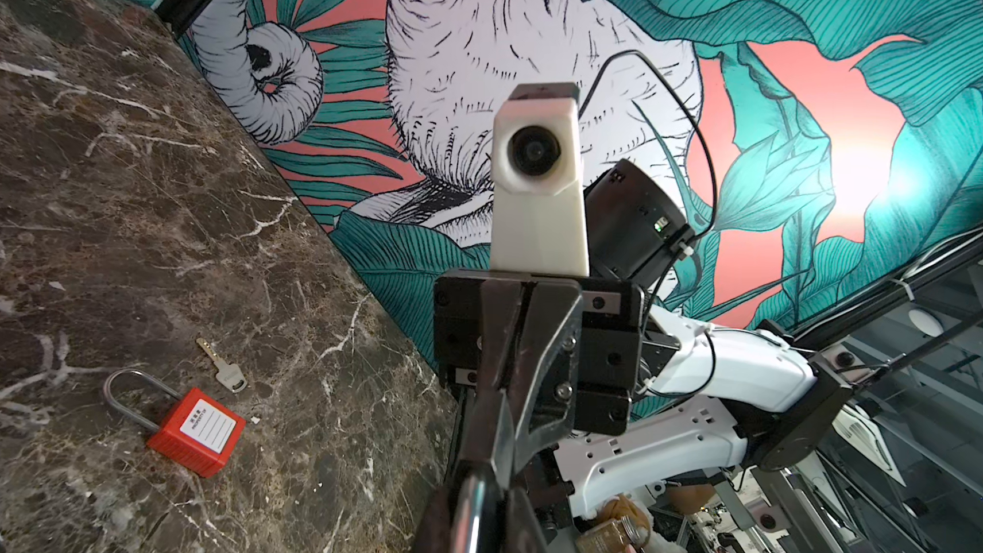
Prompt: In a straight line, is the red padlock within 14 cm of where the gripper's fingertips are? (yes/no)
Response: no

Prompt: Moving left or right — which one takes the gripper toward the small silver key?
Response: left

